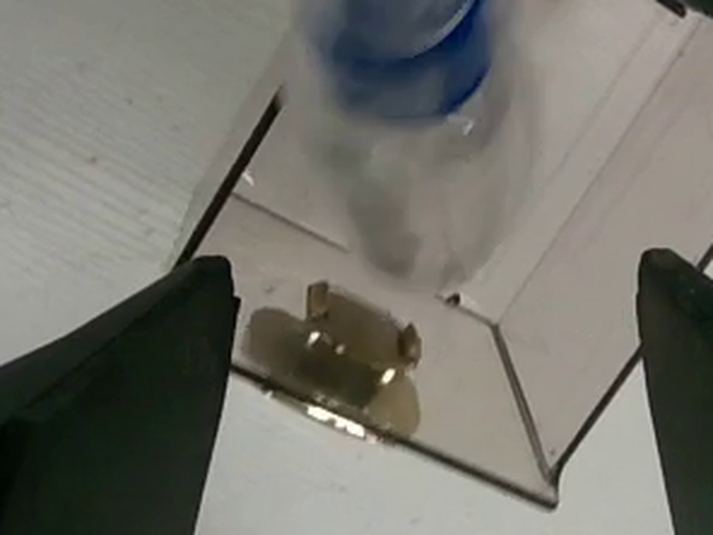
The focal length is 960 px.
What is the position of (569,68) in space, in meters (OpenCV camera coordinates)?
(0.066, -0.062, 0.287)

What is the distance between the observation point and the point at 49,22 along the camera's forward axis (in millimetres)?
271

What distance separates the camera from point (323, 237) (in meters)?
0.30

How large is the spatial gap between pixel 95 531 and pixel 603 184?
0.23 meters

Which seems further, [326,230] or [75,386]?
[326,230]

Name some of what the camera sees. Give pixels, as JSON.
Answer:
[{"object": "blue band", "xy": [396, 25]}]

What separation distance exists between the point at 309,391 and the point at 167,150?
14.1 cm

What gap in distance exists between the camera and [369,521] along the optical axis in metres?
0.35

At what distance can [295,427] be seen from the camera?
0.33 metres

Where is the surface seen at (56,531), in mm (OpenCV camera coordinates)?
(-27, 23, 93)

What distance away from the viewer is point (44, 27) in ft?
0.89

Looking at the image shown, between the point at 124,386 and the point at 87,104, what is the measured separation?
0.19 meters

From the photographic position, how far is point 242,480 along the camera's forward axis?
0.34m

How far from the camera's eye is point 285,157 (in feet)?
0.96

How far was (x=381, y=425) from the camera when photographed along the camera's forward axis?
17.1cm

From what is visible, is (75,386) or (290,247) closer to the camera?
(75,386)
